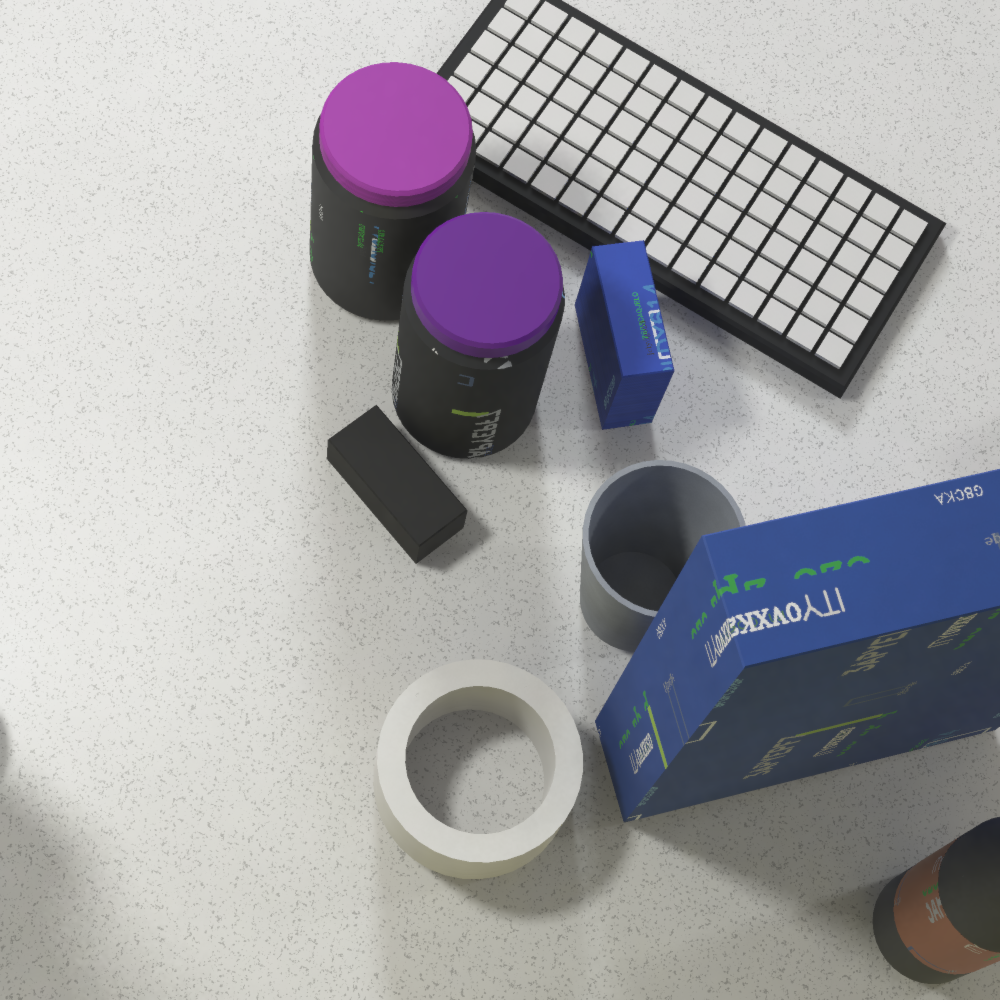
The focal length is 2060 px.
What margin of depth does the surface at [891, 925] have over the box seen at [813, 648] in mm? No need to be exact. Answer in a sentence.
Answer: The depth of the surface at [891, 925] minus the depth of the box seen at [813, 648] comes out to 238 millimeters.
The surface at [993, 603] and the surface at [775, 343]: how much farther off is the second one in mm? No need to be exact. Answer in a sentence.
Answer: Behind the surface at [993, 603], at a greater camera distance, sits the surface at [775, 343], by 352 millimeters.
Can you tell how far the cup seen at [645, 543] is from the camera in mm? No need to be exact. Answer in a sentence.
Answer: The cup seen at [645, 543] appears at a camera distance of 1118 millimeters.
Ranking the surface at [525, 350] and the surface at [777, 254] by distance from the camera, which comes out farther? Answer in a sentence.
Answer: In terms of distance to the camera, between the surface at [525, 350] and the surface at [777, 254] the larger belongs to the surface at [777, 254].
